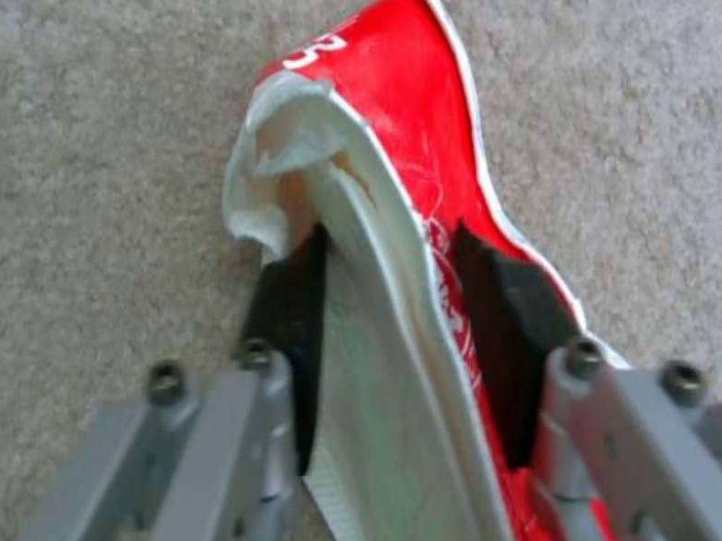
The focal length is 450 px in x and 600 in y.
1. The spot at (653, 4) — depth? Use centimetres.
About 18.0 cm from the camera.
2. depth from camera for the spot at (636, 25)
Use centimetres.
Depth: 17.8 cm.
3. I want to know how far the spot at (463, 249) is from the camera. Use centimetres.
Depth: 12.2 cm.
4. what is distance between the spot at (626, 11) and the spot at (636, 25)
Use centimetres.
Roughly 0.6 cm in a straight line.
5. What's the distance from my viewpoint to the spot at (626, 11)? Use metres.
Estimated at 0.177 m.
